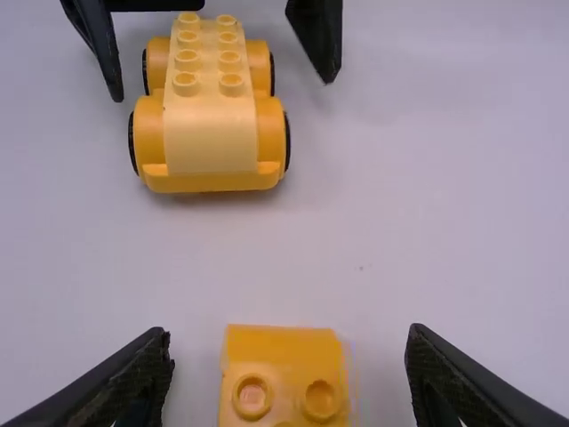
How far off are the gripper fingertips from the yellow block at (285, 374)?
0.010 m, roughly.

